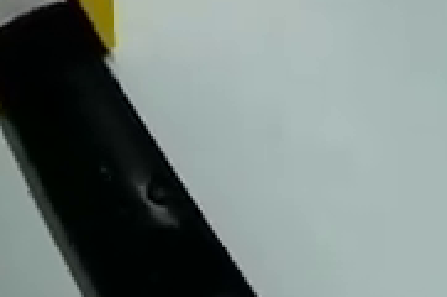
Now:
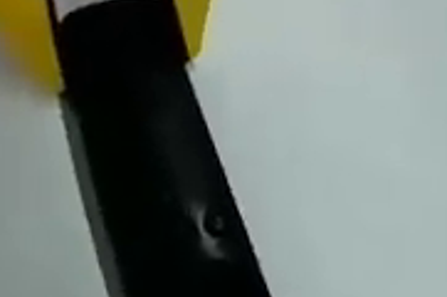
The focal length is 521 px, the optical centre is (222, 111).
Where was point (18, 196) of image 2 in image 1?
out of view
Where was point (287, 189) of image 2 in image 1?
[228, 162]
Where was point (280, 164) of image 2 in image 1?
[217, 140]
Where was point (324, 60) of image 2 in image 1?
[246, 31]
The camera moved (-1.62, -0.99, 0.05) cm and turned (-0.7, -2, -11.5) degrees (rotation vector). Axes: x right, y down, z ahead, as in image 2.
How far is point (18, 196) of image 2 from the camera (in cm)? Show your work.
Same point in image 1: out of view, so can't triangulate
Depth ≈ 15.9 cm
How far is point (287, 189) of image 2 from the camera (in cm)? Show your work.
Same point in image 1: (228, 162)
Lens distortion: small
Corrected for the turn = (228, 162) rotated by (0.7, 2, 11.5) degrees = (236, 158)
Parallax in x = 236 − 287 = -51 px
Pixels from centre = 236 − 222 = 14 px
Depth = (focal length × move right − pixels from centre × move ahead) ÷ parallax = (521 × (-1.62) − 14 × 0.05) ÷ (-51) = (-844.02 − 0.7) ÷ (-51) = -844.72 ÷ (-51) = 16.6 cm
